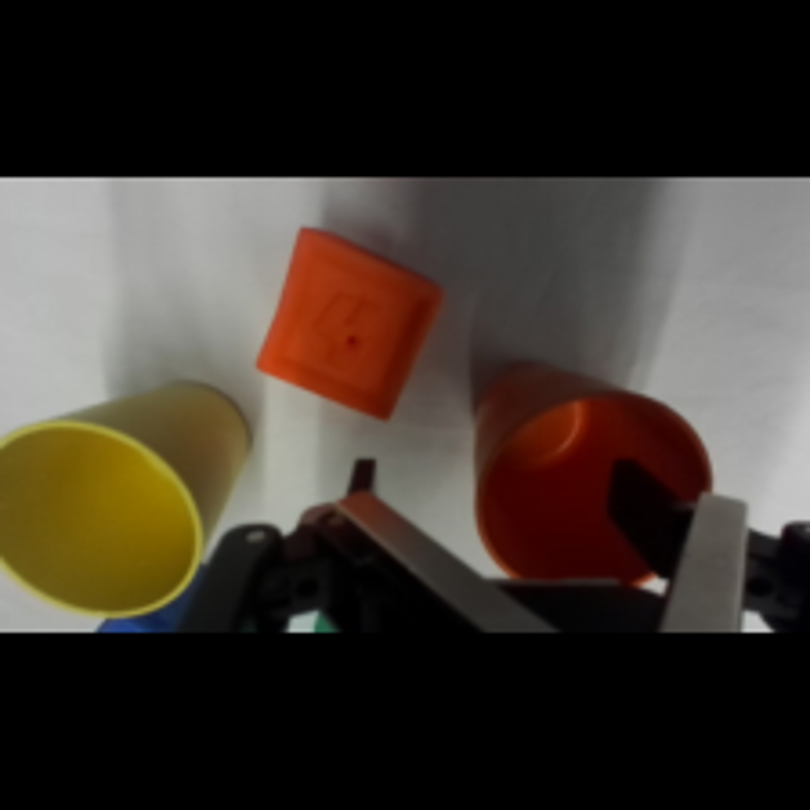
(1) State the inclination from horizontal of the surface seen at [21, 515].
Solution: 85°
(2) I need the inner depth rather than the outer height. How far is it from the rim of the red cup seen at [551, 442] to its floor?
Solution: 8 centimeters
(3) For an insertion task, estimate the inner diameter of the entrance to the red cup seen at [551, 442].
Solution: 7 centimeters
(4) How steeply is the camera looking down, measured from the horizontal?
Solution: 72°
